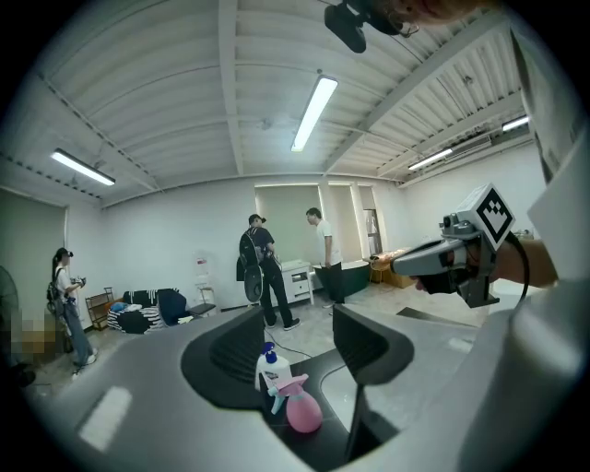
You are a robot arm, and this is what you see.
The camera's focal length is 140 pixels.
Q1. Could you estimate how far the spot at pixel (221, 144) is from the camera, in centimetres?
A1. Roughly 173.7 centimetres from the viewpoint.

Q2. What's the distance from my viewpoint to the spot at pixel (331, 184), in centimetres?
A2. I'd say 331.1 centimetres.

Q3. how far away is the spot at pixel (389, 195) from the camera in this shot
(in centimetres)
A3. That's 373.4 centimetres.

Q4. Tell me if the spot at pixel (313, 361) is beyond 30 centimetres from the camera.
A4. Yes

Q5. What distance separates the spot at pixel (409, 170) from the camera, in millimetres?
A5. The spot at pixel (409, 170) sits about 3202 millimetres away.

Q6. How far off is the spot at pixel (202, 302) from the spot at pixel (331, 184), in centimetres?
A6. ~371.1 centimetres

